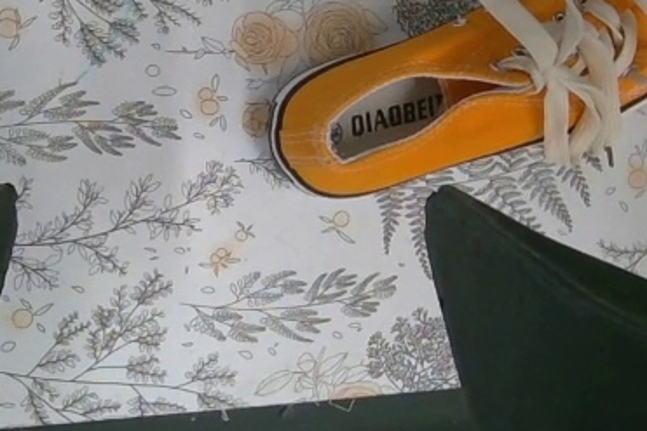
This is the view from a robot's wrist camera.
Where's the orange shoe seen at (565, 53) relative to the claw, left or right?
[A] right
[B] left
A
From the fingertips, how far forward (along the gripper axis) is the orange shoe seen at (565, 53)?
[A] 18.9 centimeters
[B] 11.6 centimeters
B
